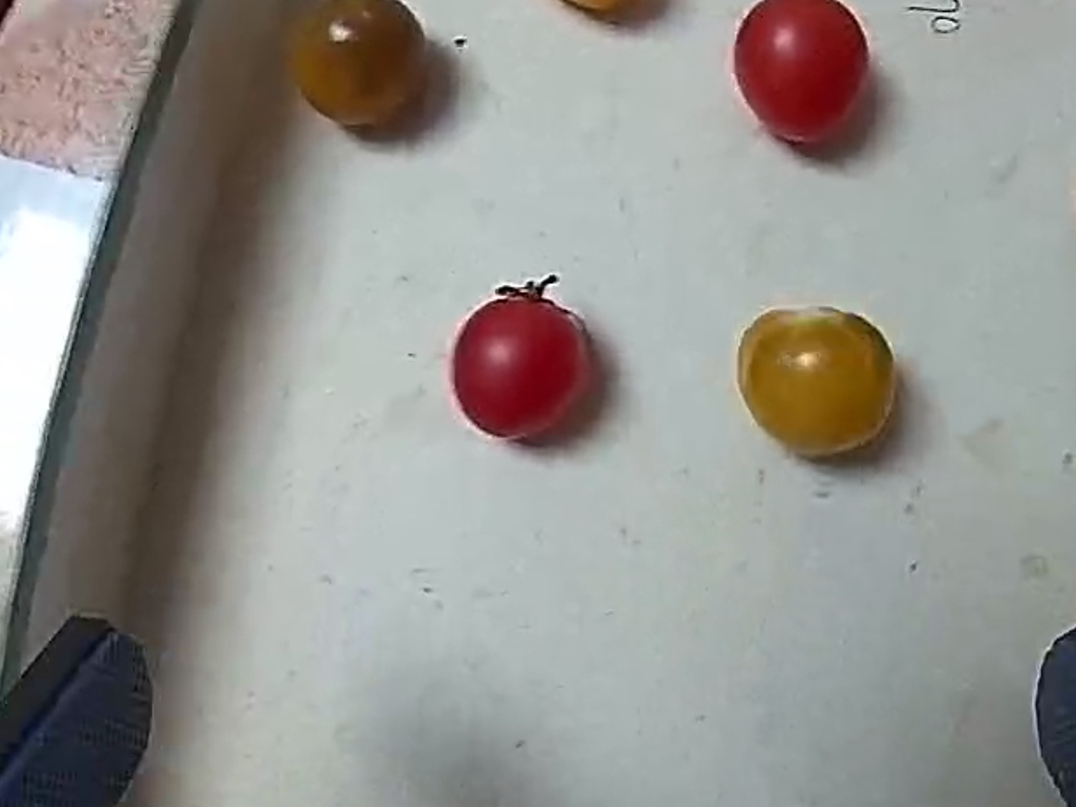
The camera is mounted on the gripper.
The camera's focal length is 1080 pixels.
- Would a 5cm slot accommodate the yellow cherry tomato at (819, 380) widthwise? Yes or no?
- Yes.
